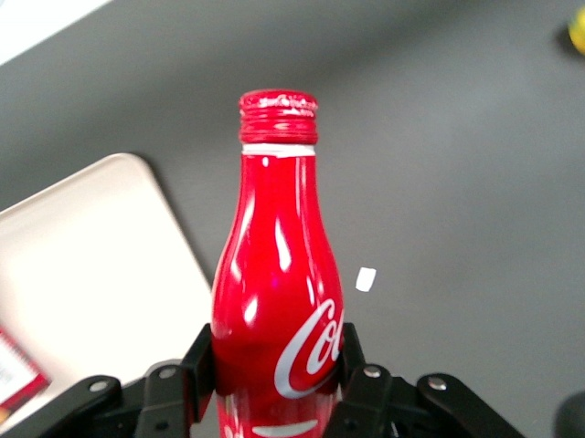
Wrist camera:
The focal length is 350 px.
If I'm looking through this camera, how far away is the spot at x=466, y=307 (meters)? 0.441 meters
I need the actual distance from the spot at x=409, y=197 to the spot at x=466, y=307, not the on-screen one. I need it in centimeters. 15.8 centimeters
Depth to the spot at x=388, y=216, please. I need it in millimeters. 431 millimeters
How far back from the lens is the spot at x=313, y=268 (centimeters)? 11.5 centimeters
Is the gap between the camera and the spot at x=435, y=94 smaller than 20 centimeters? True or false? False
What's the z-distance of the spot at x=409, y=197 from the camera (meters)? 0.427 meters
